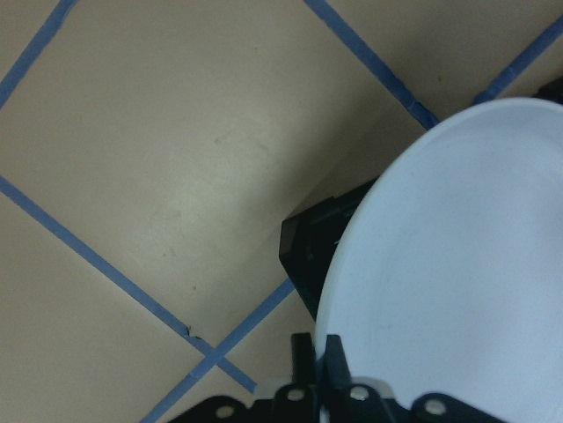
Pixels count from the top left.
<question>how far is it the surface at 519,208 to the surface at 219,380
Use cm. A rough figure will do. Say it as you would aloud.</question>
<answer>Twenty-four centimetres</answer>
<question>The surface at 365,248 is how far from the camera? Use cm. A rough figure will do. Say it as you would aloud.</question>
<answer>Seventeen centimetres</answer>
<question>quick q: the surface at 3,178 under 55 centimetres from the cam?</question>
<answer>Yes</answer>
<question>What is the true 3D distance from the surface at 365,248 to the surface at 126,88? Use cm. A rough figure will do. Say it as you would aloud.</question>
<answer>Nineteen centimetres</answer>
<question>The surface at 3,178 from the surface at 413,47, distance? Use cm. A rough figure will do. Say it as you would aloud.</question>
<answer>Twenty-nine centimetres</answer>
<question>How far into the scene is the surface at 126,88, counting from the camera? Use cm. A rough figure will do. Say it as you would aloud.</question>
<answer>Twenty-seven centimetres</answer>
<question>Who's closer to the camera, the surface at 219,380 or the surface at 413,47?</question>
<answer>The surface at 413,47</answer>
